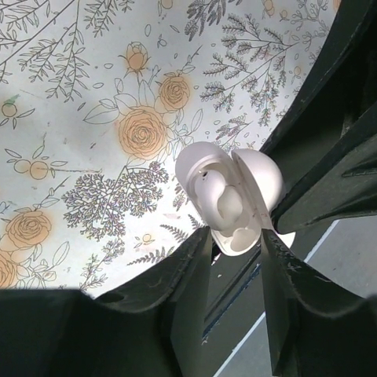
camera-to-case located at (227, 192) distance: 14 cm.
